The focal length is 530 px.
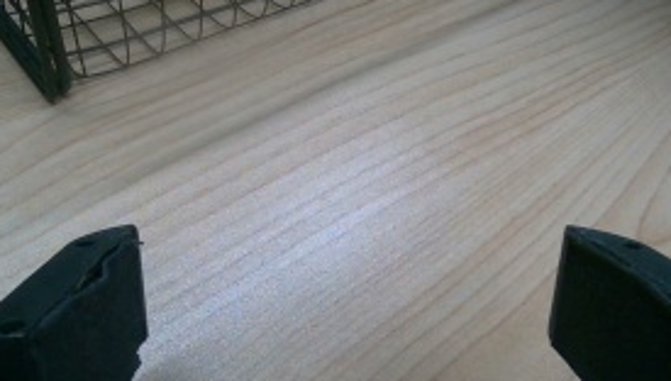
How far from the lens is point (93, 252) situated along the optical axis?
0.254 ft

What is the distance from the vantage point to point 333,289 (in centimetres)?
12.6

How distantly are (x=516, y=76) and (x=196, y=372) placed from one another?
152 mm

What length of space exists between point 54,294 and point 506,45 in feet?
0.618

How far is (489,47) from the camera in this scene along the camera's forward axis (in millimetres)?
205

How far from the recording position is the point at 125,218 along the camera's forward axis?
12.7 cm

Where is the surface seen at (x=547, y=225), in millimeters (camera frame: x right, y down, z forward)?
(59, 10, 153)

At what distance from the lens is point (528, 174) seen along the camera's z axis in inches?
6.51

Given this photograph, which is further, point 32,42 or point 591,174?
point 591,174

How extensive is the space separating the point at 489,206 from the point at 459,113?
0.125 ft

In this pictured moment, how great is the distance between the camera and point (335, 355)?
0.380 feet

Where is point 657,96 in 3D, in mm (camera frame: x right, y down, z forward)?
(118, -34, 206)

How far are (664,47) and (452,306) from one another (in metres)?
0.170

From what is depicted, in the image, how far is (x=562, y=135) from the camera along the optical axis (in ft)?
0.593

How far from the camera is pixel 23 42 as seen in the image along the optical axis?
0.489ft

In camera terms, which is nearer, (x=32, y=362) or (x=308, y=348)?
(x=32, y=362)

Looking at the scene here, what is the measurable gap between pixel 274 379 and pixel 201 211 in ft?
0.154

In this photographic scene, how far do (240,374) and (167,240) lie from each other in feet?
0.125

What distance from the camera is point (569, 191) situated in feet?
0.539

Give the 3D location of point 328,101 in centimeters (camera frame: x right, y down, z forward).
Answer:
(-0.3, -2.8, 16.9)

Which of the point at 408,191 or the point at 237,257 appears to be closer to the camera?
the point at 237,257

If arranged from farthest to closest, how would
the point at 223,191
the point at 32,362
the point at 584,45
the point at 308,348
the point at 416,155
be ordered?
the point at 584,45 > the point at 416,155 > the point at 223,191 > the point at 308,348 > the point at 32,362

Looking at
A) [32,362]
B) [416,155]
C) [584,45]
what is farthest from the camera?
[584,45]
